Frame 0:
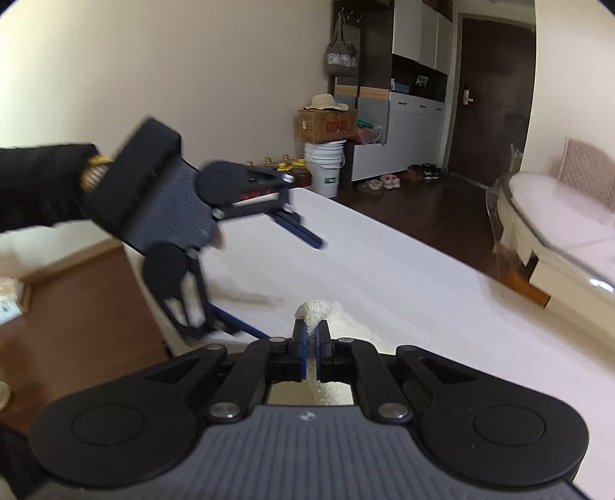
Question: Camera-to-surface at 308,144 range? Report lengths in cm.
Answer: The camera is 184.9 cm from the surface at 308,144.

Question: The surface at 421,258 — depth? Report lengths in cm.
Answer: 38.9 cm or so.

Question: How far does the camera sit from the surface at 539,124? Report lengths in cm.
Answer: The depth is 107.5 cm.

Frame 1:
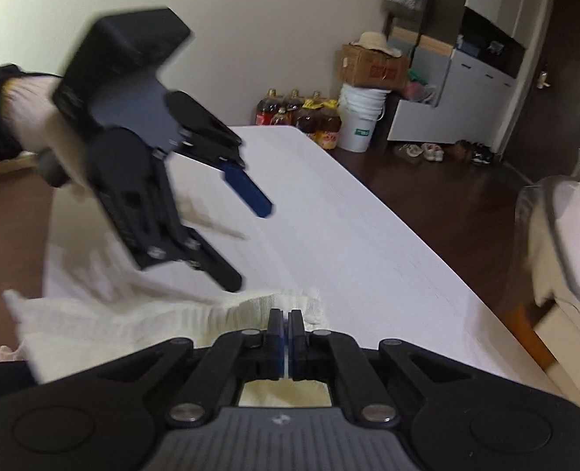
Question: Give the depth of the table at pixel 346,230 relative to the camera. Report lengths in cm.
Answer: That's 34.8 cm.

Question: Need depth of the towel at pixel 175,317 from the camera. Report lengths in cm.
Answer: I'd say 21.6 cm.

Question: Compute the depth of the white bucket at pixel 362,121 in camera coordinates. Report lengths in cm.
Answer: That's 182.7 cm.

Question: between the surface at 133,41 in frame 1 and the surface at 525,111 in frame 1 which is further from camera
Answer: The more distant is the surface at 525,111 in frame 1.

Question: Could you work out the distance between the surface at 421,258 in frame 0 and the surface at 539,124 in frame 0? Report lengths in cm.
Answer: Around 151.1 cm.

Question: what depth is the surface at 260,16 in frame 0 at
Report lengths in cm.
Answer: Maybe 127.2 cm.

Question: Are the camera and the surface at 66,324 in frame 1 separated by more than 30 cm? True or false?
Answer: False

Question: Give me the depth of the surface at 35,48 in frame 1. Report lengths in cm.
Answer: It's 98.2 cm away.

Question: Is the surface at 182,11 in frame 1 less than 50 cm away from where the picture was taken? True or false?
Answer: False

